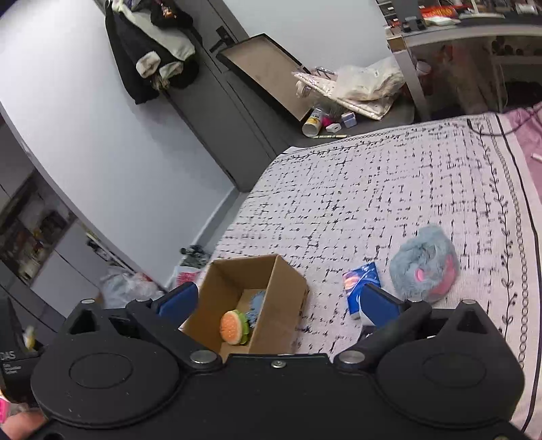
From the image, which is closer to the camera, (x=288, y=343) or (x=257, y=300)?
(x=288, y=343)

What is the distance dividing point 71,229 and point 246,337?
2.297 metres

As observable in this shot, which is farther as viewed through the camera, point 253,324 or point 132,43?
point 132,43

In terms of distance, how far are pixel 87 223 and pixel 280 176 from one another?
1.123m

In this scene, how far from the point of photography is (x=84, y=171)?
1010 millimetres

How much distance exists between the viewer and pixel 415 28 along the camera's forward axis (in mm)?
368

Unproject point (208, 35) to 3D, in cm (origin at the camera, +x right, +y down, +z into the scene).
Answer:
(-34.5, -92.8, 96.1)

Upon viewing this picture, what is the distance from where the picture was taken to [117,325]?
0.070 m

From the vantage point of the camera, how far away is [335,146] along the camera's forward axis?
24.68 inches

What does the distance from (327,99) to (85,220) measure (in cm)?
131.3

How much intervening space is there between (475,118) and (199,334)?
0.690 meters

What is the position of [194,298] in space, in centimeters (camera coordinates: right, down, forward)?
(-4.2, 3.8, 11.9)

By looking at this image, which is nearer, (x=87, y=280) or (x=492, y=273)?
(x=492, y=273)

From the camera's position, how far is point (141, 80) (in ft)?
3.447

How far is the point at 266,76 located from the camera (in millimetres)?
805

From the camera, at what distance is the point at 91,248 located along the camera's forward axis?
131.9cm

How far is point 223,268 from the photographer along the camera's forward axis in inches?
16.53

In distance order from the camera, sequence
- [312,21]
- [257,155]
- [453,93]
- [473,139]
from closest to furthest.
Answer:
[473,139], [453,93], [312,21], [257,155]

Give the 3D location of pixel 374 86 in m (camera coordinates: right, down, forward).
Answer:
(0.297, -0.424, 0.661)

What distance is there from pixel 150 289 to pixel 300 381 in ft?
4.873

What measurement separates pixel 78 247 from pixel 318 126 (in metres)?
2.264

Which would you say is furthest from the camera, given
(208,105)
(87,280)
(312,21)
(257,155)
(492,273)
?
(87,280)

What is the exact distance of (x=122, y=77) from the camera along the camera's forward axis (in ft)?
3.333
